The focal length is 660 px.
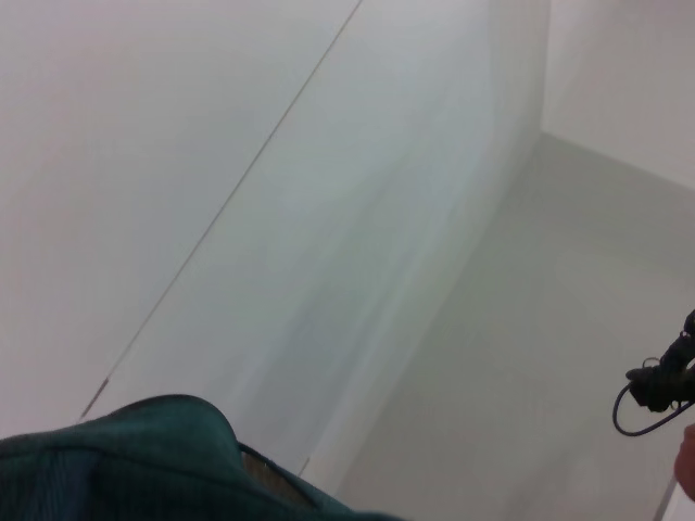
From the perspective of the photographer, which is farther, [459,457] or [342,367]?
[459,457]

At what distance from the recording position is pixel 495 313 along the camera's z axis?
1.589m

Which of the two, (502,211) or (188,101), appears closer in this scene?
(188,101)

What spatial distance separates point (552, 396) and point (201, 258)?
1091mm

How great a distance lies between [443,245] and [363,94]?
621mm

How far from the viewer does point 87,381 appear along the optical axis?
2.095ft

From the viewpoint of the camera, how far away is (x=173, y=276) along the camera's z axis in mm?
673

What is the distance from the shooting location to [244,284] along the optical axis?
79.7 centimetres

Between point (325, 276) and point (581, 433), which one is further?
point (581, 433)

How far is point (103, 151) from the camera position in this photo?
0.530 meters

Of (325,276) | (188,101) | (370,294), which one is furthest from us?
(370,294)

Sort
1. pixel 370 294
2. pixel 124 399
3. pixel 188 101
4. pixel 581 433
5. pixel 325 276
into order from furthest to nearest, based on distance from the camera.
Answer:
1. pixel 581 433
2. pixel 370 294
3. pixel 325 276
4. pixel 124 399
5. pixel 188 101

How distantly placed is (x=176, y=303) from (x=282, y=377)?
35.2 centimetres

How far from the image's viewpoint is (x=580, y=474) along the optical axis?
4.869 feet

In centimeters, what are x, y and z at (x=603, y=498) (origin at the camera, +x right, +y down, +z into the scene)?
(57.5, 51.7, 146.3)

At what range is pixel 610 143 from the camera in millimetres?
1629

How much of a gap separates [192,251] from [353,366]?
2.092ft

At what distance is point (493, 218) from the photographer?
5.395ft

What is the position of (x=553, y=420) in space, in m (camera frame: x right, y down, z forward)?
(0.485, 0.360, 1.520)

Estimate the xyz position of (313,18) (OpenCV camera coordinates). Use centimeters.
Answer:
(-2.8, -25.1, 68.2)

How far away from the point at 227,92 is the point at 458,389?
1.113 meters

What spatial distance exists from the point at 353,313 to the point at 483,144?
0.456 meters

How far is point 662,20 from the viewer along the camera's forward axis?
59.70 inches
